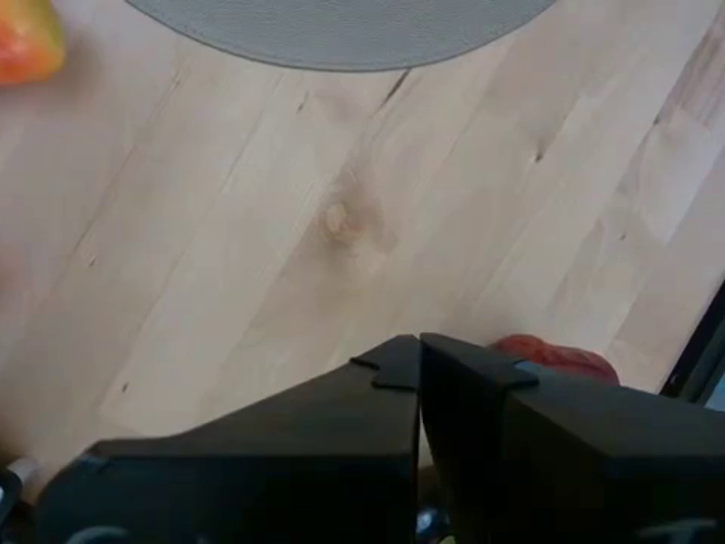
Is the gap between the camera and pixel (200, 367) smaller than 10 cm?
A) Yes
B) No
B)
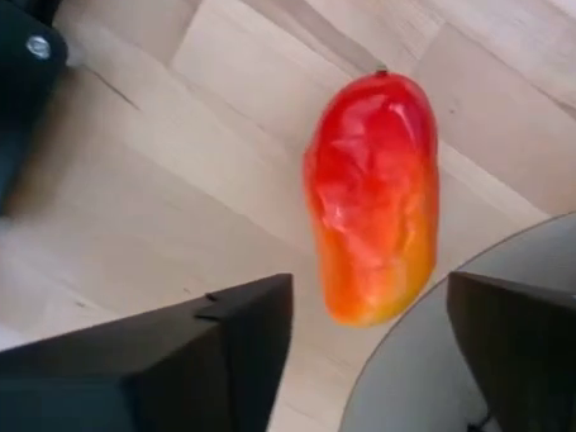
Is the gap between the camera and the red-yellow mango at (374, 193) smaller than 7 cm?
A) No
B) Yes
A)
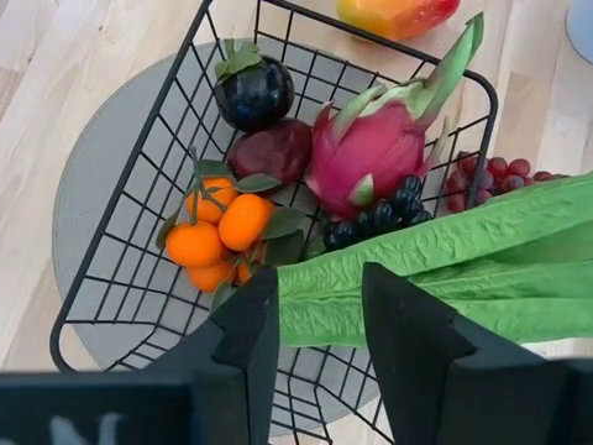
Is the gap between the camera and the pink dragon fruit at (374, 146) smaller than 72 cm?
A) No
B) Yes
B)
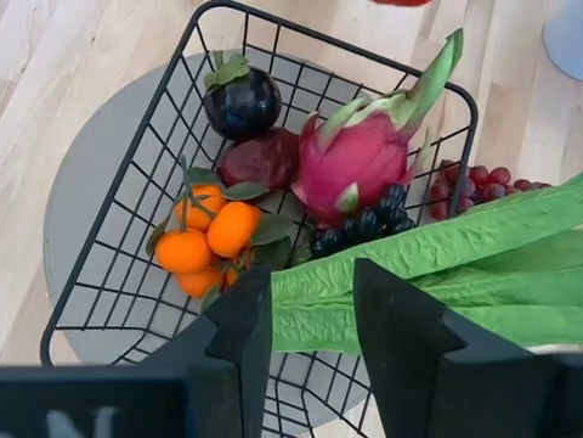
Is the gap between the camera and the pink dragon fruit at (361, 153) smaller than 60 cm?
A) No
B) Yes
B)
